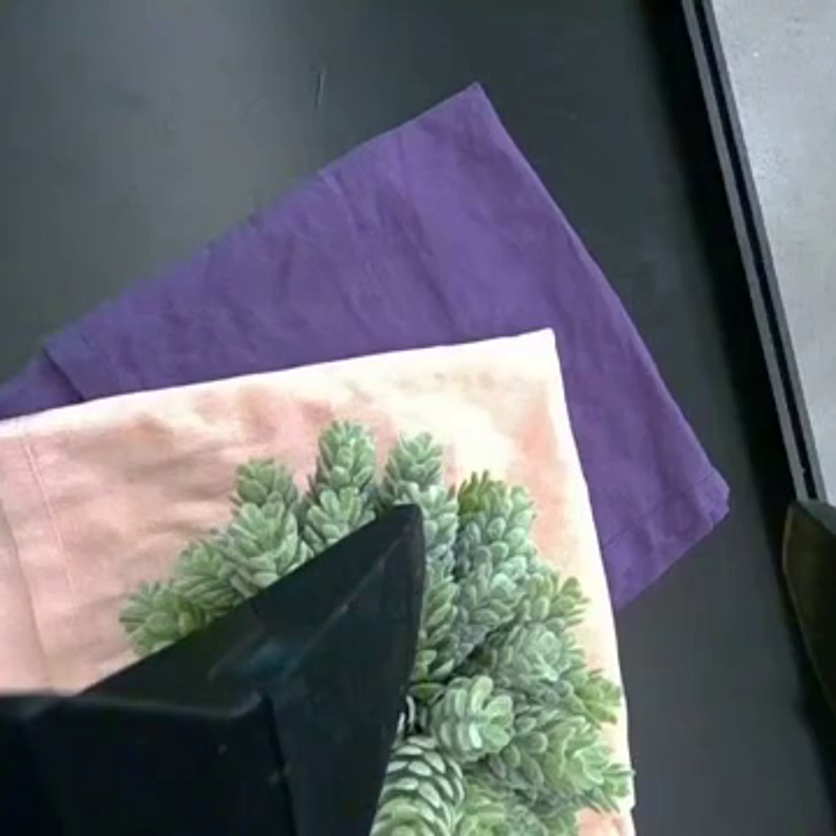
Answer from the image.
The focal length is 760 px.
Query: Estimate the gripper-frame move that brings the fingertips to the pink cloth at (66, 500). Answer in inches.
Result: Left by 6.8 inches, down by 2.5 inches, forward by 5.6 inches.
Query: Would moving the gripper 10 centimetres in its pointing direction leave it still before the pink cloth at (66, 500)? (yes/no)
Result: Yes.
